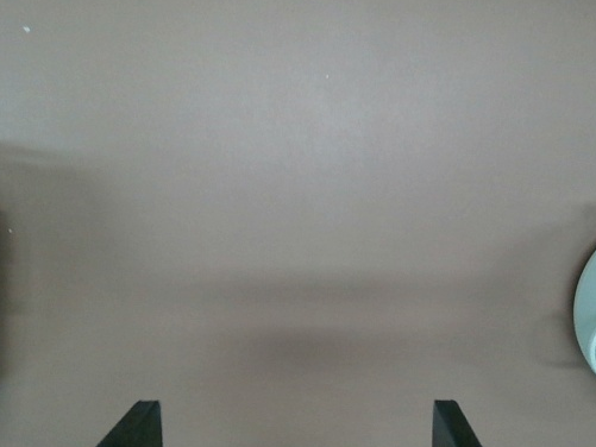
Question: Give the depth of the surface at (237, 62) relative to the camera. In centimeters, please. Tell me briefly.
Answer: The surface at (237, 62) lies at roughly 56 centimeters from the camera.

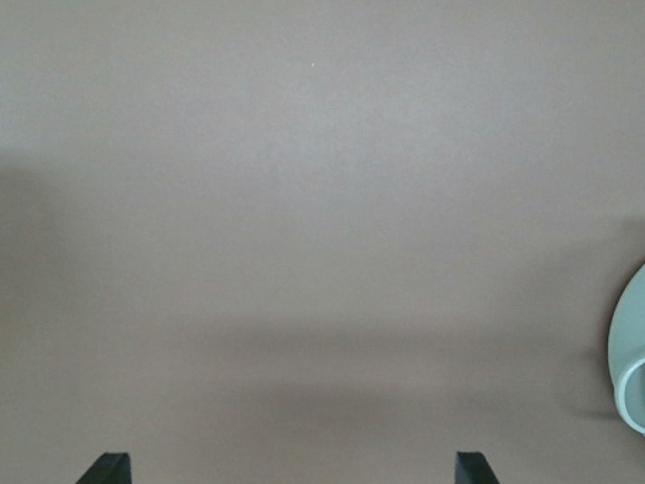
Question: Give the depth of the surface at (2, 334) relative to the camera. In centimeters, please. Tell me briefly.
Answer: The surface at (2, 334) lies at roughly 61 centimeters from the camera.

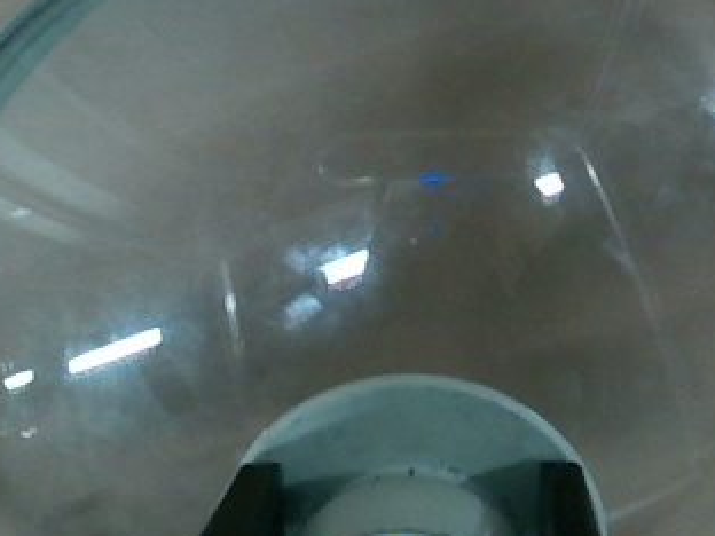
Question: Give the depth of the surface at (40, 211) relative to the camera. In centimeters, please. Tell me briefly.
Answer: The surface at (40, 211) lies at roughly 21 centimeters from the camera.

